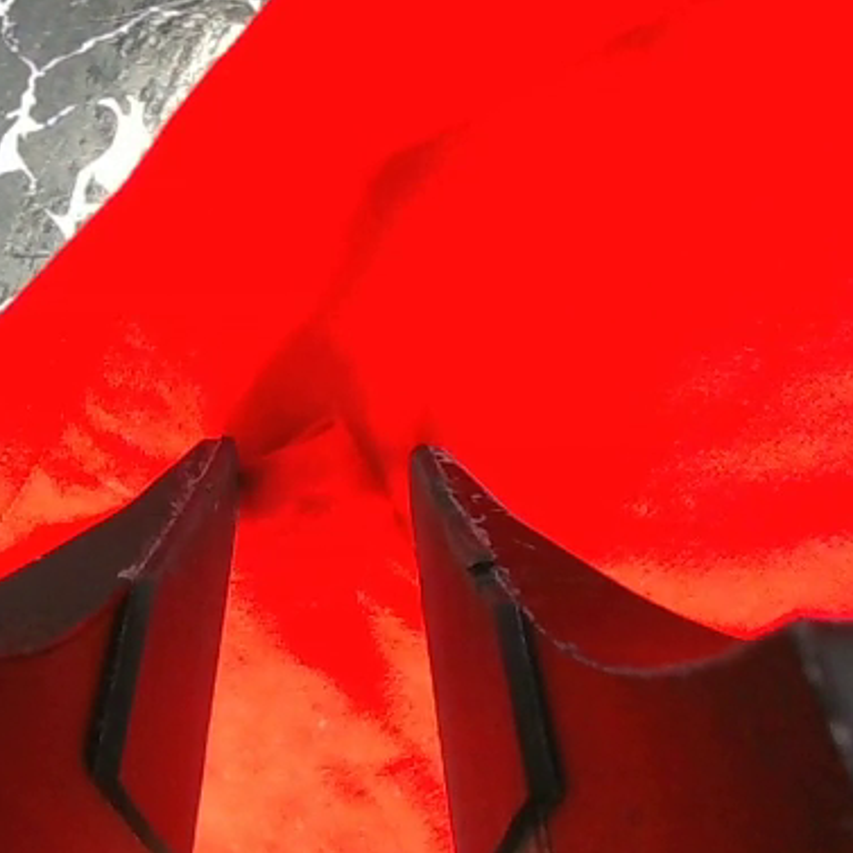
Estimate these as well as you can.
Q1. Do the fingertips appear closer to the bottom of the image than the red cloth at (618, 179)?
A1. Yes.

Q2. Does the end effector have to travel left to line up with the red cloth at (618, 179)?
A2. No.

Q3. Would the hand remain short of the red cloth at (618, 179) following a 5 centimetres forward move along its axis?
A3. No.

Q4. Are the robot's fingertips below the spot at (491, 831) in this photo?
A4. No.

